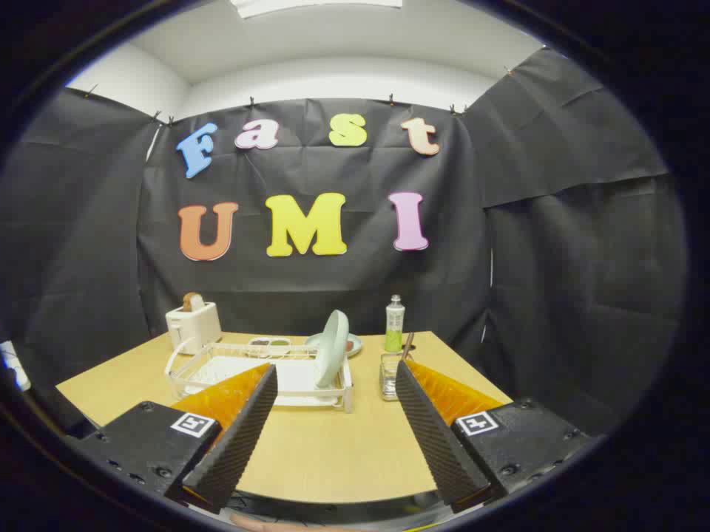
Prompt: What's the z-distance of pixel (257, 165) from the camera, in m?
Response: 0.960

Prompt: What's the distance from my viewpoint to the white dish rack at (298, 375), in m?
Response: 0.543

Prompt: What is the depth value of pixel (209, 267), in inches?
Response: 36.7

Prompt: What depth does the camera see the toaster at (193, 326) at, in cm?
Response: 59.8

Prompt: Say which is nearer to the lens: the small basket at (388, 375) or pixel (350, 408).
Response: pixel (350, 408)

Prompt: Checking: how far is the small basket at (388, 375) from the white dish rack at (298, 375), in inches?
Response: 9.4

